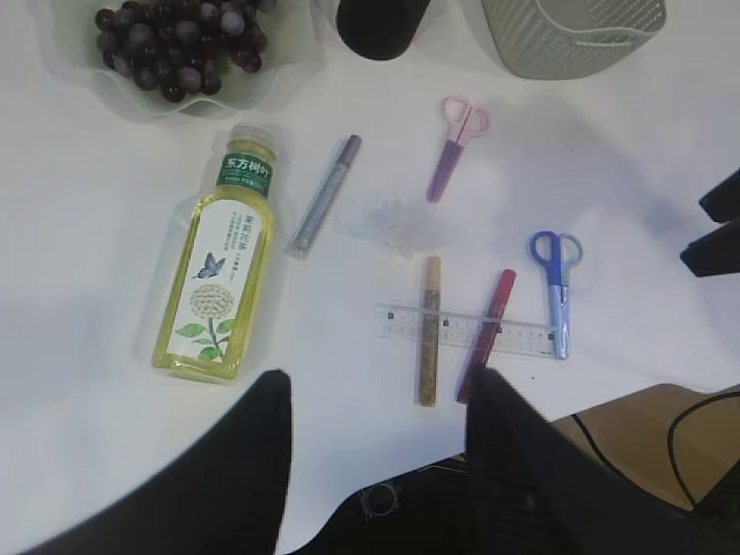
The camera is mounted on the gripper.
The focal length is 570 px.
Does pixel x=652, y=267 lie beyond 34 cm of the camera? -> Yes.
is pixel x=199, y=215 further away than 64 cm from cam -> No.
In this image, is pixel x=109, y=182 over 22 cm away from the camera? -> Yes.
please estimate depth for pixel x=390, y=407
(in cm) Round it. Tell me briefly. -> Looking through the camera, pixel x=390, y=407 is about 47 cm away.
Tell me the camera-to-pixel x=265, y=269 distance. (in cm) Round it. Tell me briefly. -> The range from the camera to pixel x=265, y=269 is 44 cm.
